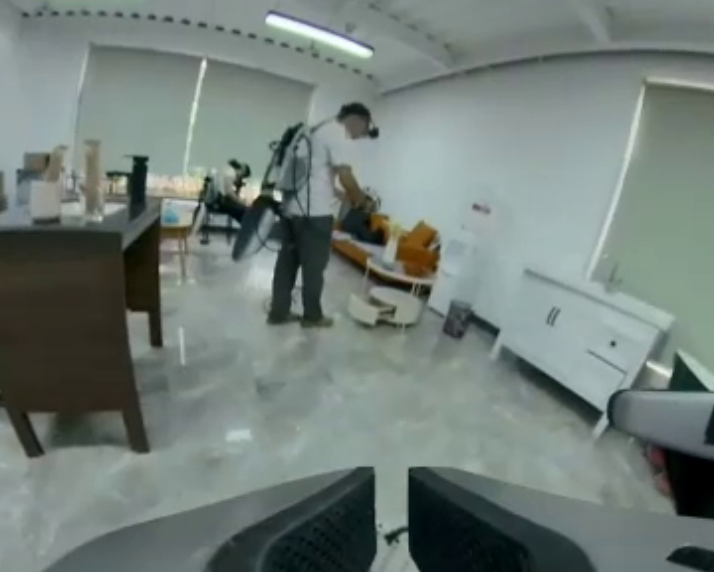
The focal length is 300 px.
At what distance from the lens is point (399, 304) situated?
2350 mm

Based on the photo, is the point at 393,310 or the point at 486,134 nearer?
the point at 393,310

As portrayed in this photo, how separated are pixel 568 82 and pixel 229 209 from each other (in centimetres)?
393.0

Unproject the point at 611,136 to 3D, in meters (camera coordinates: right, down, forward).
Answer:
(1.982, -1.276, 1.823)

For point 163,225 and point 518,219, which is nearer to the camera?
point 163,225

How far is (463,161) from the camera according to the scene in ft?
10.410

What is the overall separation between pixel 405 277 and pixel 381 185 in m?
2.745

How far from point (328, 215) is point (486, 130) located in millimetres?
2263

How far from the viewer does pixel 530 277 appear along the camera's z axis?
191.2 cm

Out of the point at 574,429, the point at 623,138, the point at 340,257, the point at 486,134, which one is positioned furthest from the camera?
the point at 340,257

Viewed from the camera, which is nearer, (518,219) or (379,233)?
(518,219)

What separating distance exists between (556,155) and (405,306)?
190.4 cm

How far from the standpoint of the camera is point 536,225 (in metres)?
2.412

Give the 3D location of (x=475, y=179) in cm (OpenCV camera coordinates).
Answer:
(123.9, -116.5, 302.9)

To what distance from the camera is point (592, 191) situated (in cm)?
198.4

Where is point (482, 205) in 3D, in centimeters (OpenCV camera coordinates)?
(116.6, -77.8, 266.2)

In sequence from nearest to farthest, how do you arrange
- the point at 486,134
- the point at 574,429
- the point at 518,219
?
the point at 574,429 < the point at 518,219 < the point at 486,134

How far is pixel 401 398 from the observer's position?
1477 mm

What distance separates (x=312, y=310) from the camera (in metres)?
2.035

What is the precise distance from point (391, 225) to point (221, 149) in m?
3.208

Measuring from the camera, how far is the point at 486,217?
269.0 cm

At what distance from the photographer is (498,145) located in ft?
9.071

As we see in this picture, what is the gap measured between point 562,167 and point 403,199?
2.165 m
